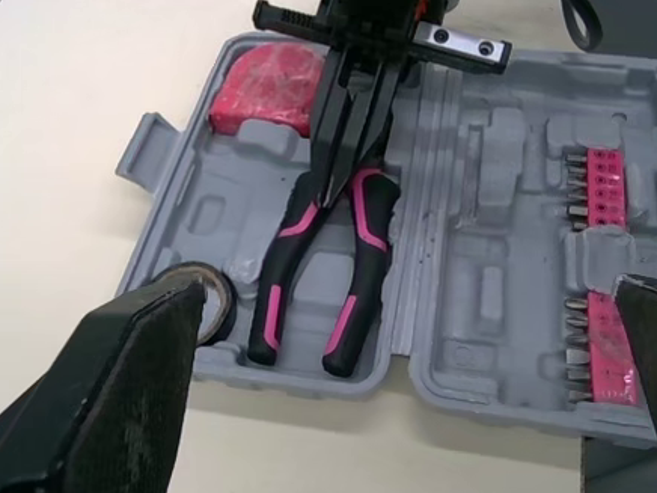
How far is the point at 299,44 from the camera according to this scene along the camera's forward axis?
32.7 centimetres

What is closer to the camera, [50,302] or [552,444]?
[552,444]

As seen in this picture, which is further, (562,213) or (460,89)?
(460,89)

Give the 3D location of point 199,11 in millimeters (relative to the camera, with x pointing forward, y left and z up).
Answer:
(382, 83, 151)

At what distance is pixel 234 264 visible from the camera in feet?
0.87

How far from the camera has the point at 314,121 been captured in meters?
0.26

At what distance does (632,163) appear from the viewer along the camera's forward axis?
0.27 m

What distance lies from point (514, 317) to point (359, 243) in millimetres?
72

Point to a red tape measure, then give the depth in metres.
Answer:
(265, 86), 0.311 metres

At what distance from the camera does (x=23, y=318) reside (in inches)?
10.89

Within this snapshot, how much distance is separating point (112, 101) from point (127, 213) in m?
0.08

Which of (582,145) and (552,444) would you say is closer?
(552,444)

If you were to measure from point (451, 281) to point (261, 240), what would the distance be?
3.43 inches

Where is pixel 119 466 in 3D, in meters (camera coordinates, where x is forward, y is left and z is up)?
(0.068, 0.023, -0.025)

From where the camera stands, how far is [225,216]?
0.28 metres

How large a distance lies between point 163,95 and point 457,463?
0.25 m

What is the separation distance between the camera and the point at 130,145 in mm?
281

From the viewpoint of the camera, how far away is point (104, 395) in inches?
2.56
